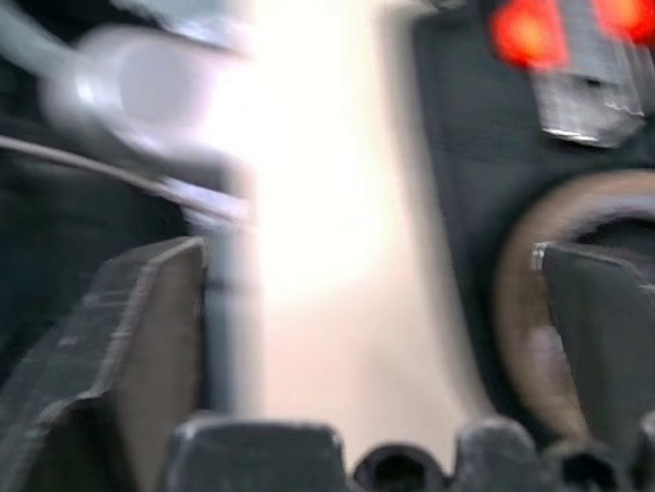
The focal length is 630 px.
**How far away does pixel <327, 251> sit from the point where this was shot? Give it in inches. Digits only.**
7.0

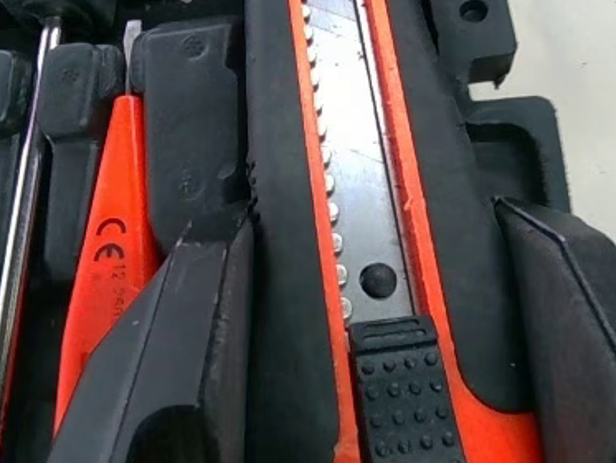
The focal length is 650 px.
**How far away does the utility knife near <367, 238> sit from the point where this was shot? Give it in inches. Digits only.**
3.6

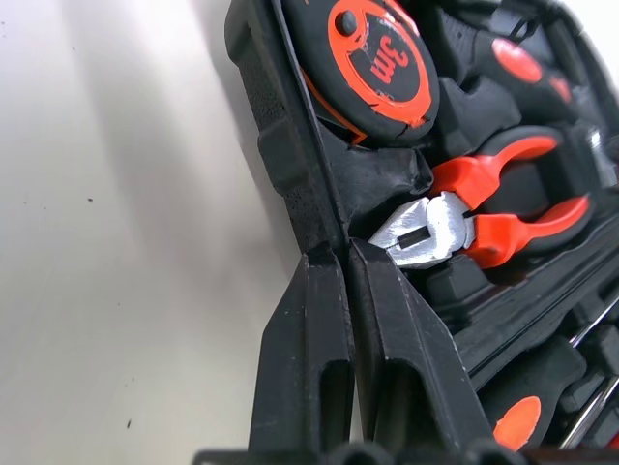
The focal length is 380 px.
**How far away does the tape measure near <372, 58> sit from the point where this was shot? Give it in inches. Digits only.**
4.4

